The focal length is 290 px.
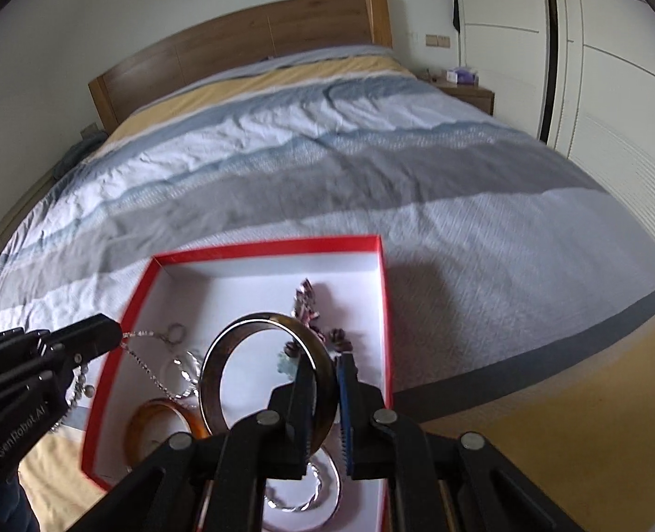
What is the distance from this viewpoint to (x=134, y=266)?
0.29 metres

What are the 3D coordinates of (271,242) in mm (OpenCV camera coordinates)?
(-42, -18, 215)

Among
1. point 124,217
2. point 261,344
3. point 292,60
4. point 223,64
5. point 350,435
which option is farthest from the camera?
point 223,64

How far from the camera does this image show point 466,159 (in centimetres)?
34.7

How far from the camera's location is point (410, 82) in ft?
2.72

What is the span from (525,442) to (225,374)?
0.676 feet

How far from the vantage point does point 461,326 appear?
18.0cm

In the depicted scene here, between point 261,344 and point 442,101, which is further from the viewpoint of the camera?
point 442,101

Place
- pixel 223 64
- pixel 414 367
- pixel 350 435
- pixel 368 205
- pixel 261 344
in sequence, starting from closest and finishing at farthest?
pixel 350 435 < pixel 414 367 < pixel 261 344 < pixel 368 205 < pixel 223 64

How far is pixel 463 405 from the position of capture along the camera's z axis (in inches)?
5.61

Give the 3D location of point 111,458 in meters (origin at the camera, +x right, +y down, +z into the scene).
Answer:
(-0.164, 0.140, 0.130)

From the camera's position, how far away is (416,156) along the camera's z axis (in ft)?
1.19

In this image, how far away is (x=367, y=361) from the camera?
176mm

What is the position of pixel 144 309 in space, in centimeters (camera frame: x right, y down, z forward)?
(-16.0, 3.5, 21.1)

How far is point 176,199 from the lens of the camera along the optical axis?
389 millimetres

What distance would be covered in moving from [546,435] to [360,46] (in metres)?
1.58

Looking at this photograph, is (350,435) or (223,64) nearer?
(350,435)

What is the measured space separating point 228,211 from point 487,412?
32.6 centimetres

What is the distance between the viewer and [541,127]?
929mm

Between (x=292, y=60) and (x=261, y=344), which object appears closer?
(x=261, y=344)

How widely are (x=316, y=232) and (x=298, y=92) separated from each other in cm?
80.8

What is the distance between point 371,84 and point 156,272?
92.4cm

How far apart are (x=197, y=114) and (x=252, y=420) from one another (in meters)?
1.14
